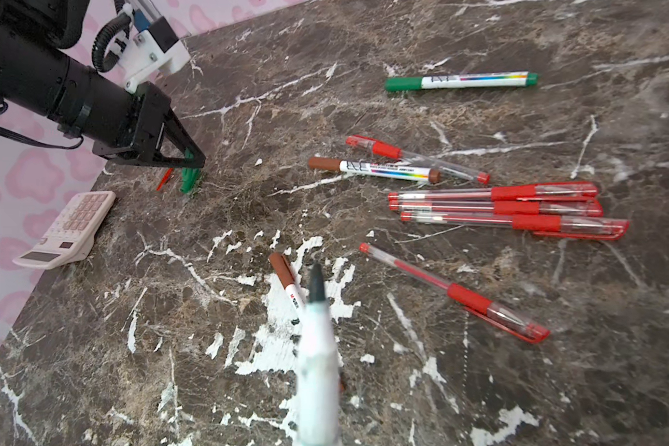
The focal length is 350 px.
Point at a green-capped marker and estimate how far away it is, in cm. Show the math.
Position in the image: (460, 80)
Opposite edges: (384, 84), (537, 78)
Span in pixels = √((537 − 384)² + (84 − 78)²) = 153 px
Physical span ≈ 14.0 cm
Distance = focal length × physical span ÷ span in pixels = 350 × 14.0 ÷ 153 = 32.0 cm
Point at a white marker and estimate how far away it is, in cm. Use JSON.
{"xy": [317, 354], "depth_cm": 6.6}
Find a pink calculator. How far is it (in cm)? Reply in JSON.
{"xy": [67, 230], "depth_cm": 54.0}
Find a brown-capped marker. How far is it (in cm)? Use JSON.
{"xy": [374, 169], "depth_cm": 33.2}
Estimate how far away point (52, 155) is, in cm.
63.2
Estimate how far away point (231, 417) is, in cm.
30.5
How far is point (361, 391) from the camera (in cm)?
26.4
